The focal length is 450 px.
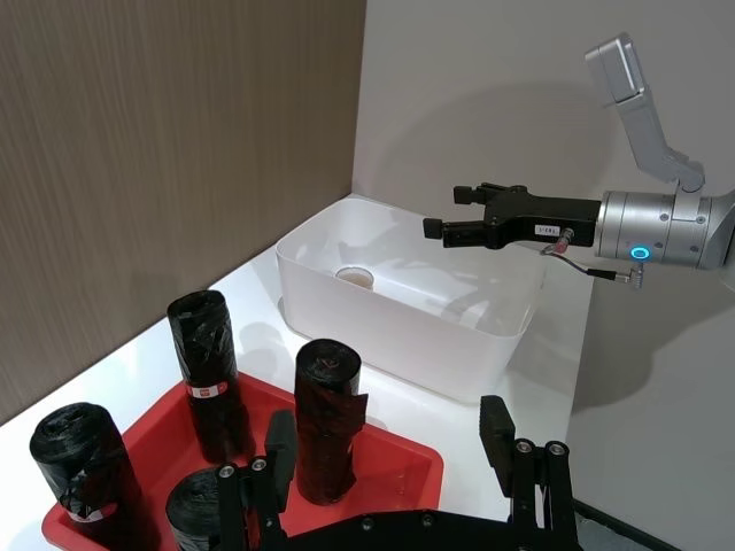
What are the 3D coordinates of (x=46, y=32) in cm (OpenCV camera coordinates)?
(-25.5, -18.7, 35.5)

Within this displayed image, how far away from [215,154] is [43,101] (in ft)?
0.668

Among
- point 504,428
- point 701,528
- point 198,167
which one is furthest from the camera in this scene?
point 701,528

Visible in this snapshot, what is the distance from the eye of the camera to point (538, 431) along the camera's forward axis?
0.473 meters

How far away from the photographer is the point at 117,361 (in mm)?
509

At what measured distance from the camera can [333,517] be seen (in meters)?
0.383

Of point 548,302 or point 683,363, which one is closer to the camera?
point 548,302

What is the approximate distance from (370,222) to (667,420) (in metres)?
0.648

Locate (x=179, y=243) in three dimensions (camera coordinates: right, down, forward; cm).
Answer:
(-23.2, -3.0, 55.3)

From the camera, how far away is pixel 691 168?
13.58 inches

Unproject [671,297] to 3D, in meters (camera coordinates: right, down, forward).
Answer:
(0.476, 0.046, 0.706)

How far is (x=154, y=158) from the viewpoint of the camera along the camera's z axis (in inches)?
18.87

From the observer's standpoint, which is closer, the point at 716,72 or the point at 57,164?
the point at 57,164

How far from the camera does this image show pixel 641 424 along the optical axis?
825mm

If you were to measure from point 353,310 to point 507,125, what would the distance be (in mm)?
421

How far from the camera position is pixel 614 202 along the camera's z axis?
0.375m

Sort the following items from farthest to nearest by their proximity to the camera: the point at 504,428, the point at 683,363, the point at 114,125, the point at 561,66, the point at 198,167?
1. the point at 683,363
2. the point at 561,66
3. the point at 198,167
4. the point at 114,125
5. the point at 504,428

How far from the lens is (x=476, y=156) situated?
75.6 cm

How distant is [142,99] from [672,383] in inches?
34.83

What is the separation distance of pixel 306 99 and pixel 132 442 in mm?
514

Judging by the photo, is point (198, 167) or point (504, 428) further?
point (198, 167)

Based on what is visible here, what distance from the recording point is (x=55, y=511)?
31.2cm

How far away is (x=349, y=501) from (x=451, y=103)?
0.603m
